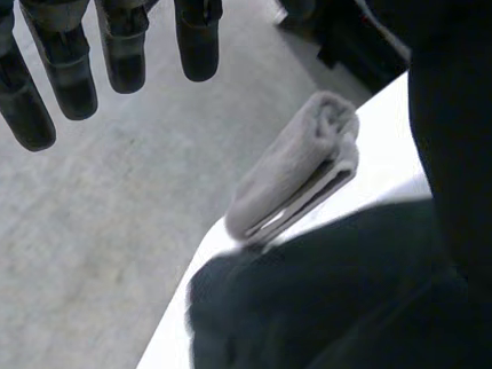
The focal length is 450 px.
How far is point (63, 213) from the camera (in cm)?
80.3
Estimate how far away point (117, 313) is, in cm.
78.8
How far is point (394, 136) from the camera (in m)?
0.529
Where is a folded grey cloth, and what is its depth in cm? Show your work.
Position in the image: (298, 169)
Endpoints: (242, 243), (354, 109)
Apparent size = √((354 - 242)² + (243 - 109)²) = 175 px
Actual size ≈ 23.9 cm
Distance = focal length × actual size / apparent size = 450 × 23.9 / 175 = 61.5 cm
